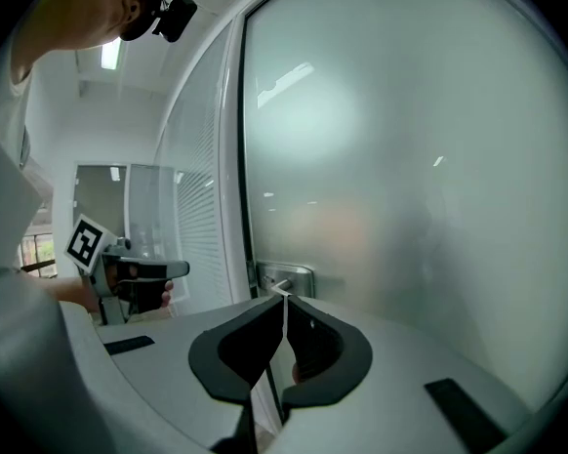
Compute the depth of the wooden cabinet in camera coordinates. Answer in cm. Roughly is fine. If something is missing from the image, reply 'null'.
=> null
